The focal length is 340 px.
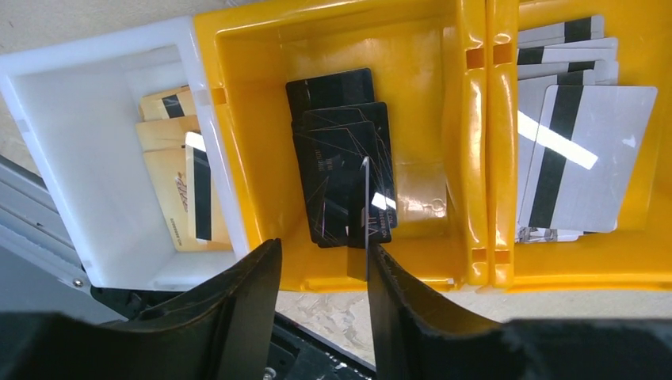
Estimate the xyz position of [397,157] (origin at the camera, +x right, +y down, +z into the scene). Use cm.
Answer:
(3.7, -2.3, 22.5)

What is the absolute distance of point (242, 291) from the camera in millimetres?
91

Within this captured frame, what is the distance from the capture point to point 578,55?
0.592 feet

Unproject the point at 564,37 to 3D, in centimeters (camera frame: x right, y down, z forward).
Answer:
(12.0, -8.4, 18.1)

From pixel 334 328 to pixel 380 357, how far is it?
0.652 feet

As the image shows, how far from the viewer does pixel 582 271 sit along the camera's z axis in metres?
0.191

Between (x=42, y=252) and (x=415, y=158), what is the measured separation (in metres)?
0.361

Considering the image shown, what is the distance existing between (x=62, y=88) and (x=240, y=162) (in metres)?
0.126

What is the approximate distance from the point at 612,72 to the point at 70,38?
0.350 m

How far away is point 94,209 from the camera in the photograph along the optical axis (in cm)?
21.4

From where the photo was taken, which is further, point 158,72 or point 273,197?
point 158,72

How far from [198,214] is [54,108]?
109mm

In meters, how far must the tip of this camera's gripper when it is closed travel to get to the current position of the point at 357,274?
0.079

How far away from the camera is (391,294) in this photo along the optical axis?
9.0 cm

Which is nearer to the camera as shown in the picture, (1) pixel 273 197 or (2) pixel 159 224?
(1) pixel 273 197

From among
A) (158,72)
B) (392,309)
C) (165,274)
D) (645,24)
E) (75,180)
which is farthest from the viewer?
(165,274)

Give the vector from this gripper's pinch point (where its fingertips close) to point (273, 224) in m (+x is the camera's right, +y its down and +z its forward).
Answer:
(-0.030, -0.007, 0.044)

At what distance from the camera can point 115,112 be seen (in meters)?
0.232

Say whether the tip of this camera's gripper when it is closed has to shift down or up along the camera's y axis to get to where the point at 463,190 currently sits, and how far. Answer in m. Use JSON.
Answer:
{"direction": "up", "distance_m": 0.025}

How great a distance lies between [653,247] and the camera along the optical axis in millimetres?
196

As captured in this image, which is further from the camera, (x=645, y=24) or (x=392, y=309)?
(x=645, y=24)

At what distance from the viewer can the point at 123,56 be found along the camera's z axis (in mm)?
164

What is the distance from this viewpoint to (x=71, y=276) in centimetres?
32.7

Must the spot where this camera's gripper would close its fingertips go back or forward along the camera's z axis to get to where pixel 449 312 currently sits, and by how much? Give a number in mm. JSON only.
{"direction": "back", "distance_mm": 73}

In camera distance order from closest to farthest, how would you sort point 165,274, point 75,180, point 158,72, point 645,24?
point 645,24, point 75,180, point 158,72, point 165,274

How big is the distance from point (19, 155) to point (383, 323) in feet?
1.186

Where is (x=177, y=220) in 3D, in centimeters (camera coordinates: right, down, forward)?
(-13.0, 2.2, 27.0)
